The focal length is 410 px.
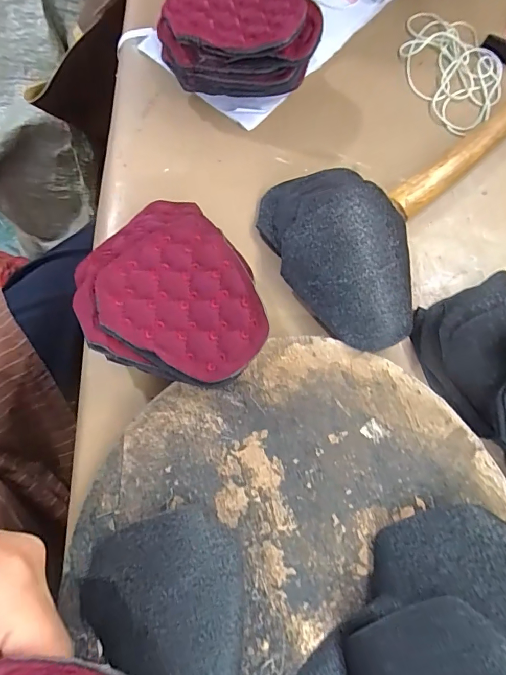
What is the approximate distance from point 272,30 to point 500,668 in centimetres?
39.2

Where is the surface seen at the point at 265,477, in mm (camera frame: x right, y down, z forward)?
(8, 86, 257)

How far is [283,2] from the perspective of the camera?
0.938 ft

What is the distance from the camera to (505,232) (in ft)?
1.075

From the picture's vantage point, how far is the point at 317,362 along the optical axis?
0.278 metres

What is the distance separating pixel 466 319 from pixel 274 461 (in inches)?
6.13

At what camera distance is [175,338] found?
0.241 m

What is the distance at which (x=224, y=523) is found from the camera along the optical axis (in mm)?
249

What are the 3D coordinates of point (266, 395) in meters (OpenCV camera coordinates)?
(0.009, 0.038, 0.269)

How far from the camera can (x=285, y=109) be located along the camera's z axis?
1.114 ft

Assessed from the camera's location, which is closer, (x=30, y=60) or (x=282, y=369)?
(x=282, y=369)

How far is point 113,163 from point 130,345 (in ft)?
0.542

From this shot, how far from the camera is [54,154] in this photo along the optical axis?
2.193 ft

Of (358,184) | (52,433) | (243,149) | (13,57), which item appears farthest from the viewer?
(13,57)

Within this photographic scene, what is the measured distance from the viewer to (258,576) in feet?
0.800

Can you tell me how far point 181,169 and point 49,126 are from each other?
467 millimetres

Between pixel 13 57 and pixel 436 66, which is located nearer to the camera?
pixel 436 66

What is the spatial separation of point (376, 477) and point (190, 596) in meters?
0.129

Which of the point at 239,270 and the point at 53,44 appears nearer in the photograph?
the point at 239,270

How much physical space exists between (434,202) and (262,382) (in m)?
0.203

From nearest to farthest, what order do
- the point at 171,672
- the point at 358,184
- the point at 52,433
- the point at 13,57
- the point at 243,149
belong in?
1. the point at 171,672
2. the point at 358,184
3. the point at 243,149
4. the point at 52,433
5. the point at 13,57

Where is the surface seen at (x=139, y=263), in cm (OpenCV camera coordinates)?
(-7.1, -4.6, 25.3)

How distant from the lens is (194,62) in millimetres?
293
